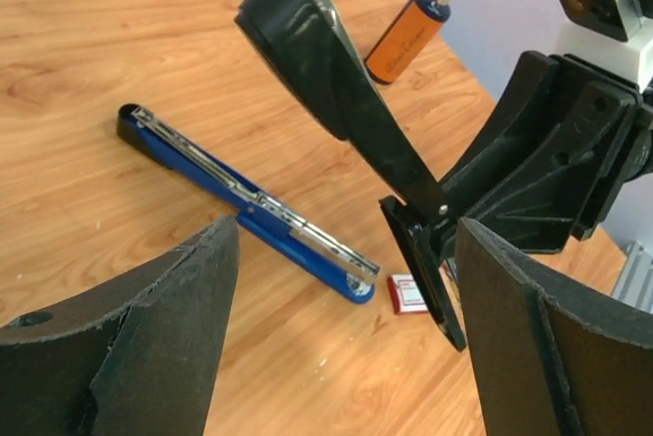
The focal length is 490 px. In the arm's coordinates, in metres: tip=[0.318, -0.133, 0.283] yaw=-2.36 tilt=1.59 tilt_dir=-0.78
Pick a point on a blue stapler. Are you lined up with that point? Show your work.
Blue stapler: pixel (297, 238)
Spot straight below the gripper: (158, 421)
Error right in the picture: about 0.084 m
Error up in the picture: about 0.165 m
Picture right, in the arm's axes = (cos(yaw), sin(yaw)) = (cos(-2.36), sin(-2.36)) = (-0.710, -0.704)
Picture up, in the arm's axes = (-sin(yaw), cos(yaw)) = (0.704, -0.710)
Move = error right * picture right + error up * picture up = 0.084 * (-0.710, -0.704) + 0.165 * (0.704, -0.710) = (0.057, -0.176) m
Target = tip + move = (0.318, -0.133) + (0.057, -0.176) = (0.375, -0.309) m
Length of the move = sqrt(0.057^2 + (-0.176)^2) = 0.185 m
Lined up (within 0.02 m)? 0.185 >= 0.02, so no
